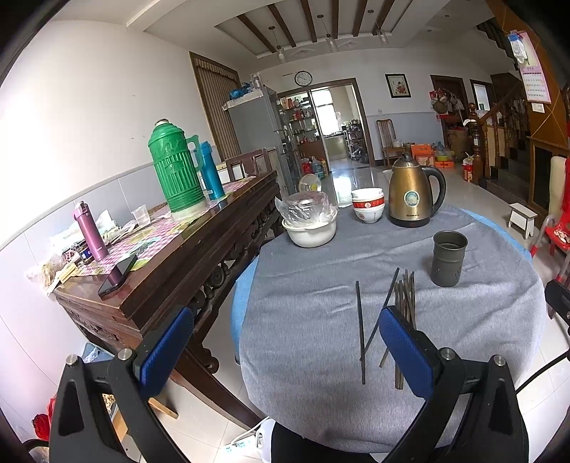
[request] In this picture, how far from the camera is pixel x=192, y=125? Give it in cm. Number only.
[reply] 201.6
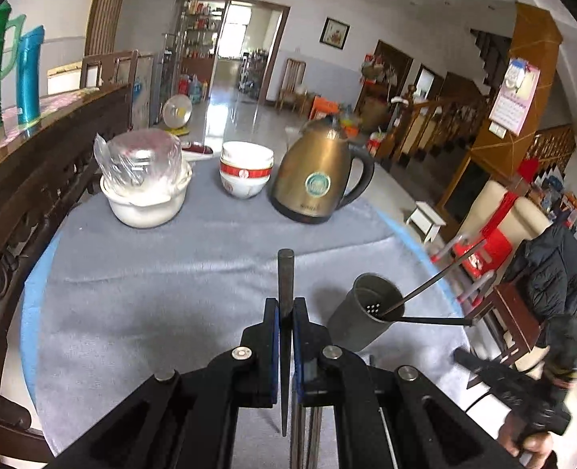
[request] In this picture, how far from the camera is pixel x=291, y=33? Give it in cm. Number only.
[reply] 331.0
